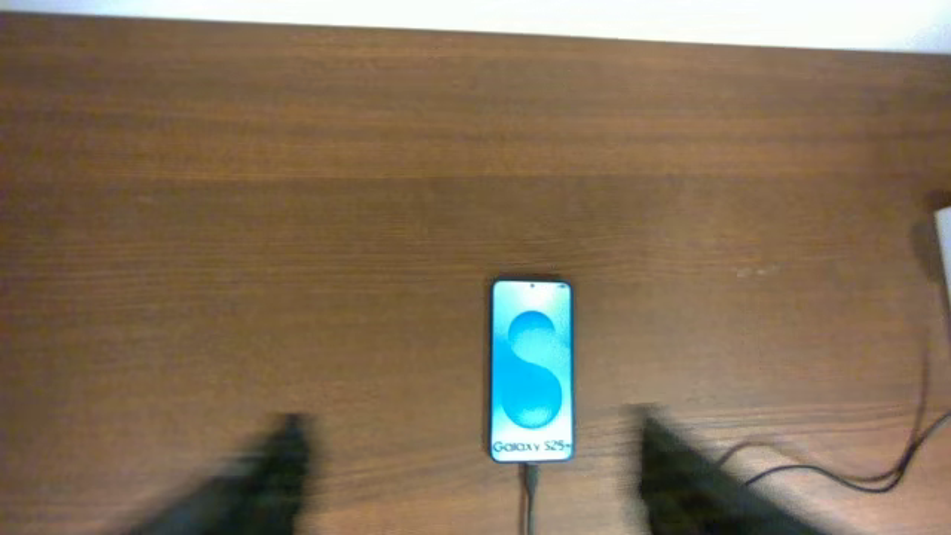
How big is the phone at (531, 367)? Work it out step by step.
Physical size ≈ 15.7 cm
Edge pixels: (531, 281), (531, 461)
Apparent size = 461 − 281 = 180 px
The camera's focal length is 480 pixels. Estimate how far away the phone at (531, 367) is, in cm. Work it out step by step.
Depth = focal length × physical size ÷ apparent size = 480 × 15.7 ÷ 180 = 41.9 cm
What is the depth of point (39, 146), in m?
0.391
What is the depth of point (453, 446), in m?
0.415
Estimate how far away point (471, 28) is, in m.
0.471
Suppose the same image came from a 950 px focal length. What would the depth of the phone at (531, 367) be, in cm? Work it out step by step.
Depth = focal length × physical size ÷ apparent size = 950 × 15.7 ÷ 180 = 82.9 cm
